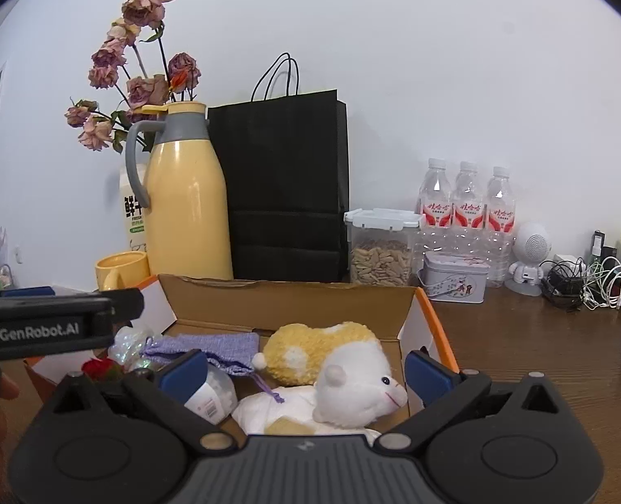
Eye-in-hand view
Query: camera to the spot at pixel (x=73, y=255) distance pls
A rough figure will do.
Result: Approx. 86 cm.
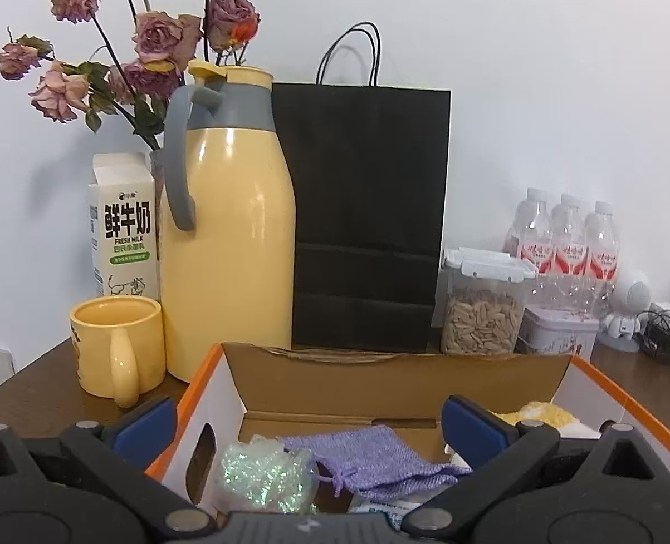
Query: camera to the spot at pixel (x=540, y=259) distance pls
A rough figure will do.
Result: Approx. 55 cm.
